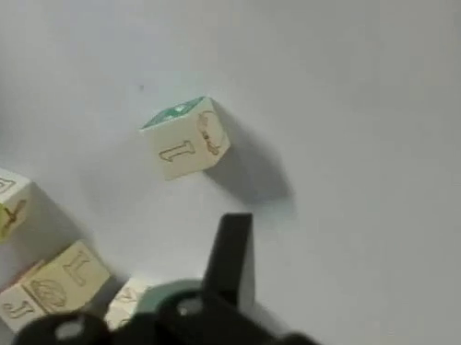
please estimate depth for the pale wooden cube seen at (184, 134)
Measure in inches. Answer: approx. 13.4 inches
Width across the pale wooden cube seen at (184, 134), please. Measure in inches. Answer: approx. 1.5 inches
